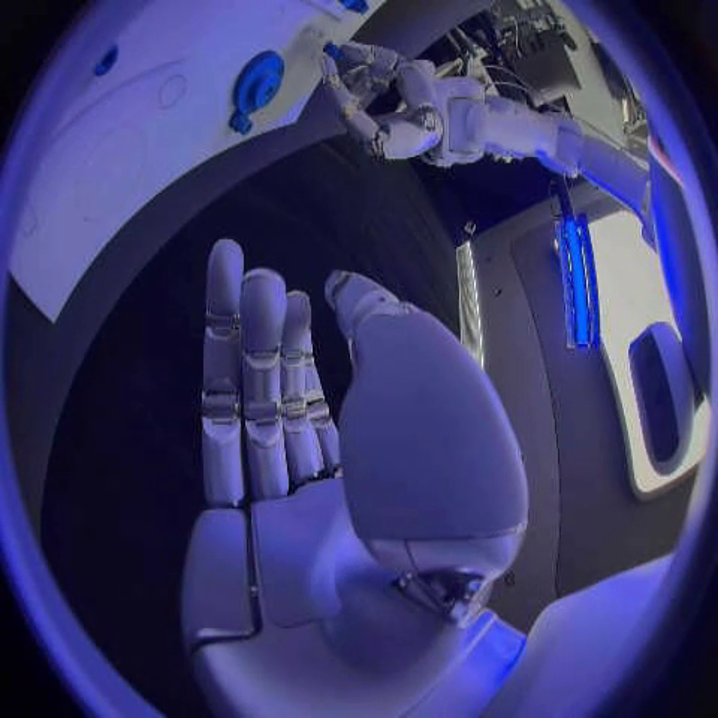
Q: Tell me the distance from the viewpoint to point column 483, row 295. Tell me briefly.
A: Point column 483, row 295 lies at roughly 7.2ft from the camera.
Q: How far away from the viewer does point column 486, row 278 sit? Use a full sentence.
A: Point column 486, row 278 has a depth from the camera of 7.3ft.
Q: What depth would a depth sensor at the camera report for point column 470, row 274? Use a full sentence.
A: Along the camera's viewing axis, point column 470, row 274 is 8.1ft out.
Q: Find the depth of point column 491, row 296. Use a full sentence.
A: The distance from the camera to point column 491, row 296 comes out to 6.8ft.
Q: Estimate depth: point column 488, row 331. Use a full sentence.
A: In this image, the depth of point column 488, row 331 is roughly 6.4ft.
